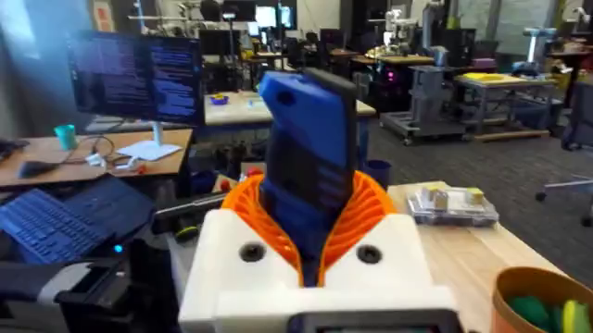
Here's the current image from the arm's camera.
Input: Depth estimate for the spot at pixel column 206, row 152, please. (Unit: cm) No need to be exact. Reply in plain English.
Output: It's roughly 208 cm from the lens.
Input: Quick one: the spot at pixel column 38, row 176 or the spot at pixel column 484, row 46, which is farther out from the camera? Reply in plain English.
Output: The spot at pixel column 484, row 46, I'd say.
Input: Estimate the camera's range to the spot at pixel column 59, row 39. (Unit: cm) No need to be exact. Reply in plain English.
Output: About 216 cm from the camera.
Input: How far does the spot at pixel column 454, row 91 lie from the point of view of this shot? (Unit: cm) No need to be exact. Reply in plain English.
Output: Roughly 378 cm.
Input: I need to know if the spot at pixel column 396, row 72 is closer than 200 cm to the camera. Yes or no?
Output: No.
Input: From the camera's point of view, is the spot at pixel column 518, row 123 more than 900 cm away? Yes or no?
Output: No.
